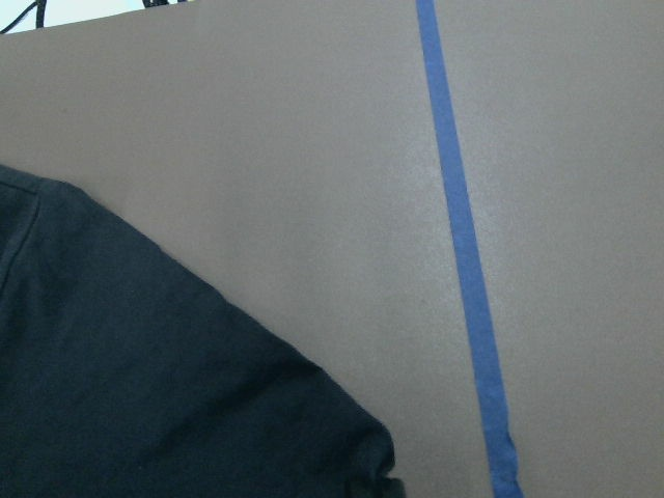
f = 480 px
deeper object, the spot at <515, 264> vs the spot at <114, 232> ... spot at <114, 232>
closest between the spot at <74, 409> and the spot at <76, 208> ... spot at <74, 409>
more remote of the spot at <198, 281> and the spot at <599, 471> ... spot at <198, 281>
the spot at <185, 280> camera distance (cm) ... 22.0
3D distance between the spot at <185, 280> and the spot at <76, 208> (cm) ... 7.0
